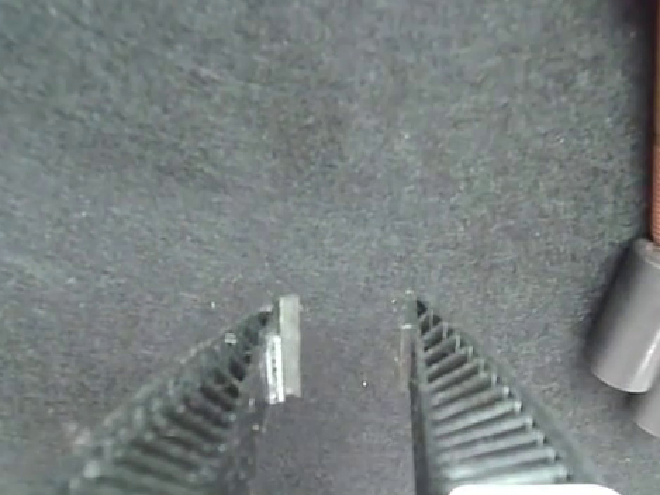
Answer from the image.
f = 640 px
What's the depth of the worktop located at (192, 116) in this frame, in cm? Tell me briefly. The estimated depth of the worktop located at (192, 116) from the camera is 12.4 centimetres.
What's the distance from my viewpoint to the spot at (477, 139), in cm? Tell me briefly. The spot at (477, 139) is at a depth of 12.6 centimetres.
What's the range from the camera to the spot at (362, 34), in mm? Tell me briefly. Relative to the camera, the spot at (362, 34) sits at a depth of 115 millimetres.
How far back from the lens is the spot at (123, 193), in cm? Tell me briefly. From the lens, the spot at (123, 193) is about 13.4 centimetres away.
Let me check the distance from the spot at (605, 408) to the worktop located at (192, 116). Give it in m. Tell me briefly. Straight-line distance, the spot at (605, 408) to the worktop located at (192, 116): 0.121 metres.
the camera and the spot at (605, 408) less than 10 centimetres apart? No
